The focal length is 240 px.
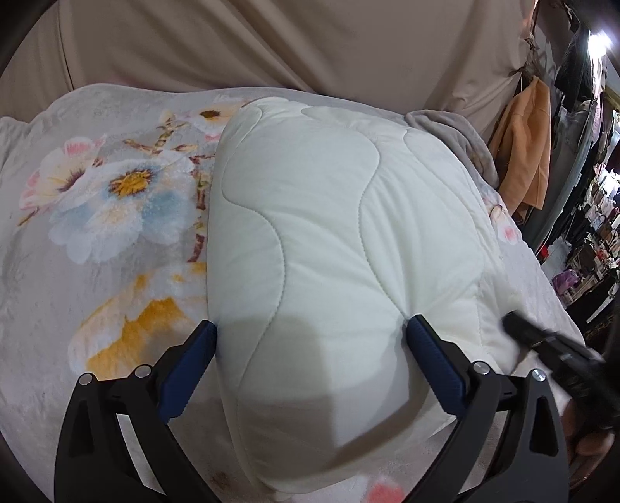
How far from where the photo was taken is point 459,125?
501mm

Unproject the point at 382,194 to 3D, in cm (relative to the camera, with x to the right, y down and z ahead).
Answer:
(4.3, -3.4, 13.7)

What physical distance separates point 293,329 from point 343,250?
46 mm

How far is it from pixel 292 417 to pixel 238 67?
562 mm

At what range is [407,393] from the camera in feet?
0.308

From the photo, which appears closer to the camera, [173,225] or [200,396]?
[200,396]

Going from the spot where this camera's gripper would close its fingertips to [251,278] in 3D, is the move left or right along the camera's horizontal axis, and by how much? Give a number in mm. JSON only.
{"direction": "left", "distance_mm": 29}

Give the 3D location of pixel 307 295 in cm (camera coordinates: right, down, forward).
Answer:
(-0.1, 2.0, 10.8)

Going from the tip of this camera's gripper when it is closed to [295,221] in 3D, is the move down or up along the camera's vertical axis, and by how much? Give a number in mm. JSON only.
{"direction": "up", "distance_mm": 50}

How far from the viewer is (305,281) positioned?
0.111 meters

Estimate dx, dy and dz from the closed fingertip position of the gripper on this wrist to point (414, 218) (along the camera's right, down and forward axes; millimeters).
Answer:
(64, -54, 5)

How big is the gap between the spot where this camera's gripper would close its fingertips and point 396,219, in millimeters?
73

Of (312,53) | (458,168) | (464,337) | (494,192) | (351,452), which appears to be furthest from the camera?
(494,192)

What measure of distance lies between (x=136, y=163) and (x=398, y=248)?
33.7 cm

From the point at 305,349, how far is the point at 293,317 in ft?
0.051

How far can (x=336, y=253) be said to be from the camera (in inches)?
4.66

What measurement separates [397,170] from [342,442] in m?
0.162

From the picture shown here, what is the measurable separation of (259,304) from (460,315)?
0.395 feet

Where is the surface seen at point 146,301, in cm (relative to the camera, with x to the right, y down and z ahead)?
(-13.1, 4.1, 15.5)

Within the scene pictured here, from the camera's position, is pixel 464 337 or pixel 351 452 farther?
pixel 464 337

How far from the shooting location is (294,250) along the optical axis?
0.386ft

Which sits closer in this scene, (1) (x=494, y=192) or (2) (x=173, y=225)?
(2) (x=173, y=225)

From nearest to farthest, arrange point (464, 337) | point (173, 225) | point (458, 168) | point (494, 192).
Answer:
point (464, 337)
point (458, 168)
point (173, 225)
point (494, 192)

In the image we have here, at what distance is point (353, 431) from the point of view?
0.084 metres

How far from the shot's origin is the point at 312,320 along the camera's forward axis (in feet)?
0.334

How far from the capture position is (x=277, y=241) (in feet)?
0.398

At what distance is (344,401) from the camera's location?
88 mm
